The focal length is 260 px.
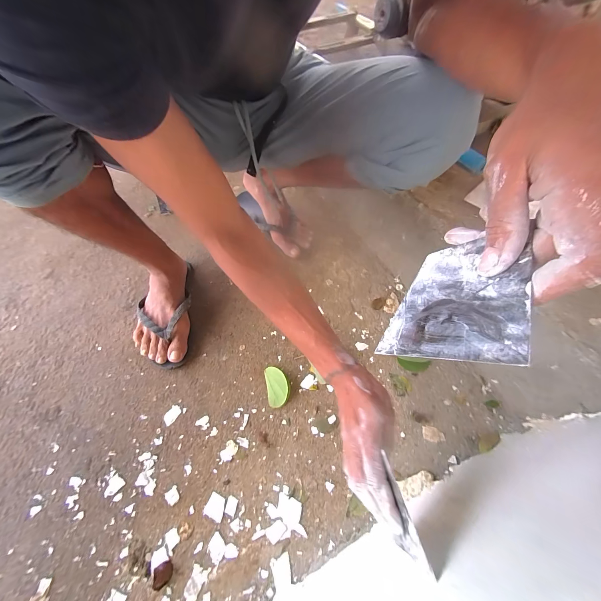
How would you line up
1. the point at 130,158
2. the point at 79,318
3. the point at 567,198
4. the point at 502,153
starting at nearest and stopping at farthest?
1. the point at 567,198
2. the point at 502,153
3. the point at 130,158
4. the point at 79,318

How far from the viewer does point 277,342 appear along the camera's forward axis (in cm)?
50.9

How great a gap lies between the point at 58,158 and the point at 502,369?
2.087ft

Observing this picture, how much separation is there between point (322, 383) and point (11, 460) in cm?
49.4

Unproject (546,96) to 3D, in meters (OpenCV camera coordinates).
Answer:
(0.129, -0.107, 0.137)

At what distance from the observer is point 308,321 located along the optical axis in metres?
0.324

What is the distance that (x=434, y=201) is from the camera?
46.7 centimetres

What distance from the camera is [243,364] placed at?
19.13 inches

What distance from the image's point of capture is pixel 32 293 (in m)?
0.555

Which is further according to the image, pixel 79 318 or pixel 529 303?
pixel 79 318

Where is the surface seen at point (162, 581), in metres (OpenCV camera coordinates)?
(-0.176, 0.360, 0.335)

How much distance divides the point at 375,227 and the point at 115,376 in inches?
23.26

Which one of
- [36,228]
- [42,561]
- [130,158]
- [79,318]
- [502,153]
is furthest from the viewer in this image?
[36,228]

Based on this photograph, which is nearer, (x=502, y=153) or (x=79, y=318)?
(x=502, y=153)

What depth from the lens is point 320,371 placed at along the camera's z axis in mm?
348

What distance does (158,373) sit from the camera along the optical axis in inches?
18.63

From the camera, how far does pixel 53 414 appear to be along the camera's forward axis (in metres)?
0.435

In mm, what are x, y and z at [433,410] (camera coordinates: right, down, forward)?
(229, 189, 450)

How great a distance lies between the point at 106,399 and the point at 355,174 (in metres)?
0.535

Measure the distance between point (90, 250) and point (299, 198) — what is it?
0.536 metres

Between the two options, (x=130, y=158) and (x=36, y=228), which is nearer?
(x=130, y=158)

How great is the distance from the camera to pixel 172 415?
438 mm

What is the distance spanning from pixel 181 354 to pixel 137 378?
8.7 centimetres
